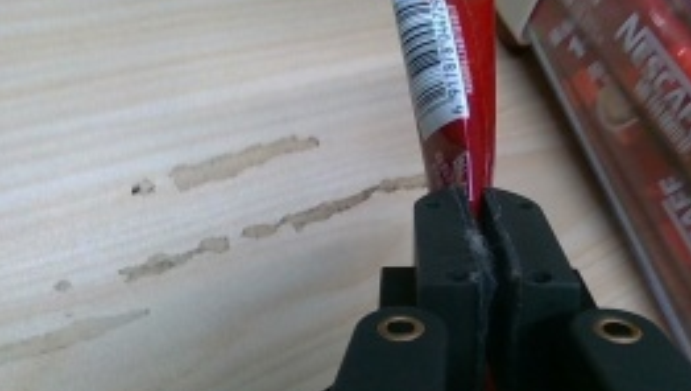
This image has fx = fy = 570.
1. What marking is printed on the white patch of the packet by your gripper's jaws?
A barcode
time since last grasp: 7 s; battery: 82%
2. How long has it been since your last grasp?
It has been 7 seconds since my last grasp.
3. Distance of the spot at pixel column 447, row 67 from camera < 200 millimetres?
Yes
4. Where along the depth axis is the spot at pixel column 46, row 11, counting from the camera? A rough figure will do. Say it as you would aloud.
One hundred ninety-six millimetres
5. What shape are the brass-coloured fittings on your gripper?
They are round rings with a hole in the middle.
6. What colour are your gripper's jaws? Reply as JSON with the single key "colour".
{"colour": "black"}
